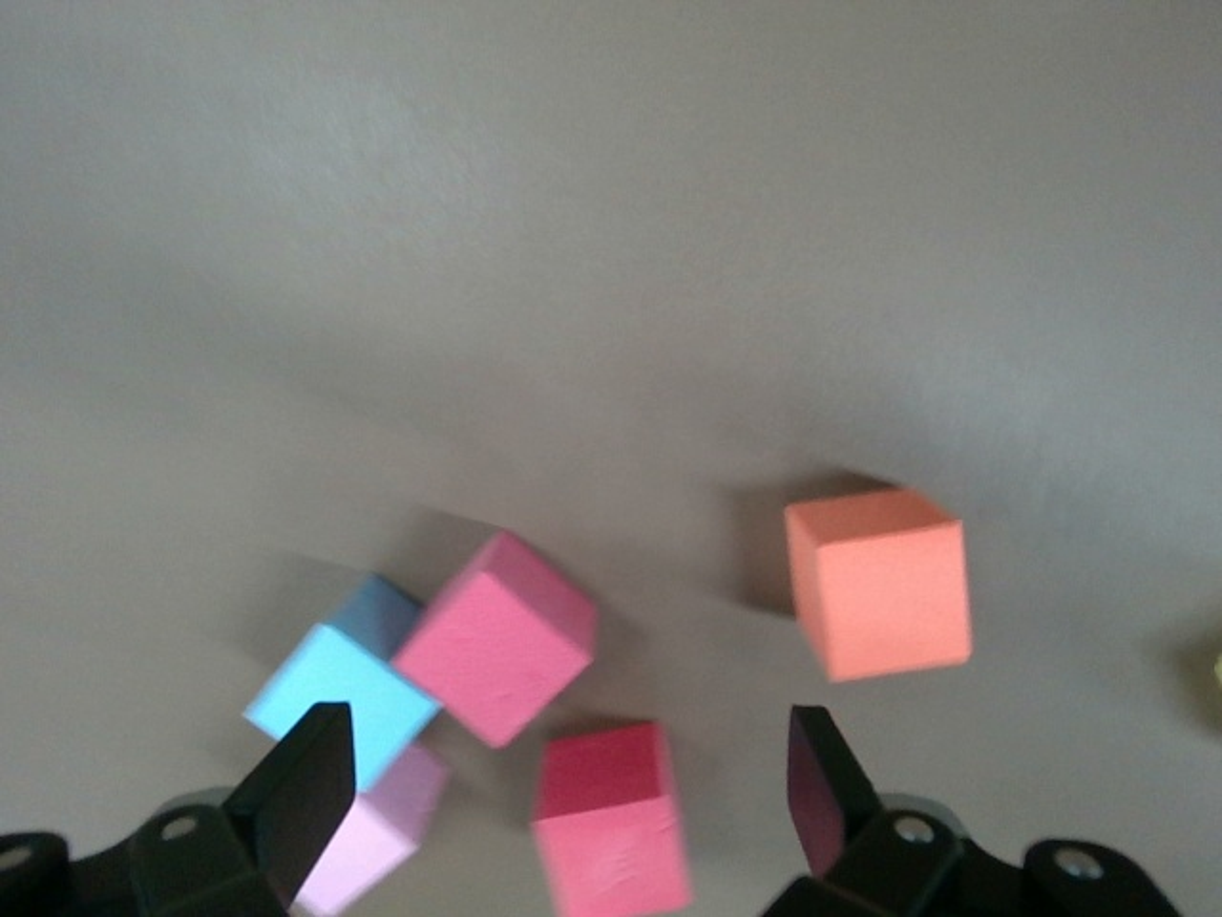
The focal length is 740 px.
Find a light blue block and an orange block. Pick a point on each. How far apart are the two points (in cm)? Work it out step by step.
Light blue block: pixel (333, 667), depth ≈ 31.2 cm
Orange block: pixel (875, 558), depth ≈ 30.1 cm
Difference across the image ≈ 23.0 cm
Depth difference = 31.2 − 30.1 = 1.1 cm
Straight-line distance = √(difference across the image² + depth difference²) = √(23.0² + 1.1²) = 23.0 cm
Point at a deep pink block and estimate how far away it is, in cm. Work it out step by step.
Location: (499, 644)
Edges: (445, 708), (558, 576)
Span in the image = √((558 − 445)² + (708 − 576)²) = 174 px
Actual span ≈ 7.9 cm
Distance = focal length × actual span / span in the image = 740 × 7.9 / 174 = 33.6 cm
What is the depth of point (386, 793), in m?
0.35
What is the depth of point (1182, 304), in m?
0.34
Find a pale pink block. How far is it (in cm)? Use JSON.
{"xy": [388, 820], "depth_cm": 33.6}
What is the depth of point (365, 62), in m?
0.31
